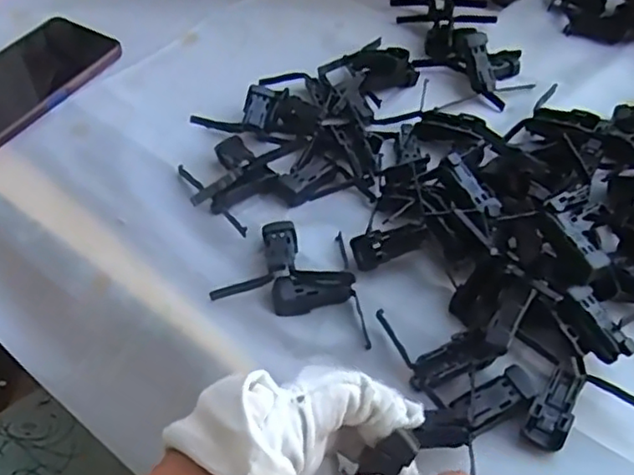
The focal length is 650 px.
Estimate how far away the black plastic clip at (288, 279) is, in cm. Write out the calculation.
Edge pixels: (209, 293), (371, 343)
Real size ≈ 10.0 cm
Size in pixels = √((371 - 209)² + (343 - 293)²) = 170 px
Depth = focal length × real size / size in pixels = 650 × 10.0 / 170 = 38.2 cm
